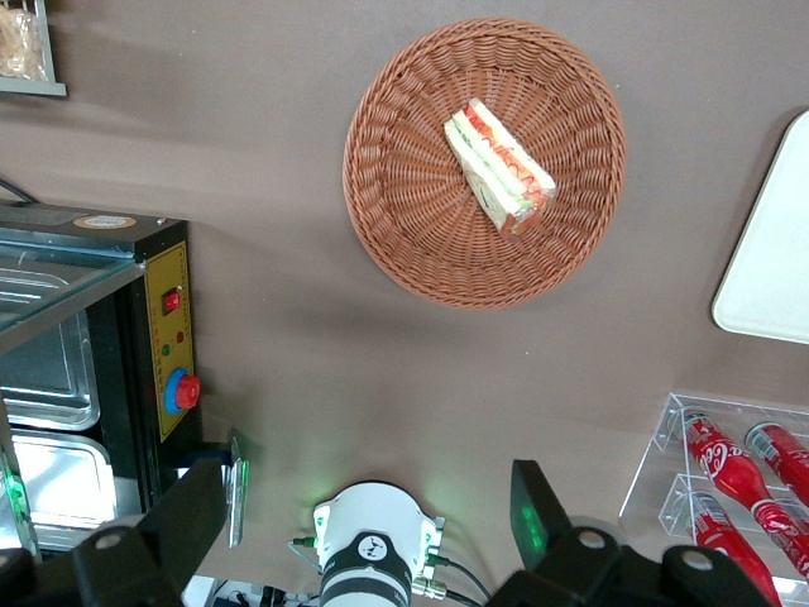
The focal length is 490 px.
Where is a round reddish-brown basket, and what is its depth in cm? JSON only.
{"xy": [406, 216], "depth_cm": 57.1}
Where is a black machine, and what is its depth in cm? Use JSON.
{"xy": [163, 329], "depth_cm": 55.6}
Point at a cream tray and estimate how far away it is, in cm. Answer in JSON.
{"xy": [770, 253], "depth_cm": 57.3}
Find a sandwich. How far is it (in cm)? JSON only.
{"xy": [499, 172], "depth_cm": 46.0}
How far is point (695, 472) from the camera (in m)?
0.60
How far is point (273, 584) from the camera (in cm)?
81.6
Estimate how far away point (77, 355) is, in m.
0.55
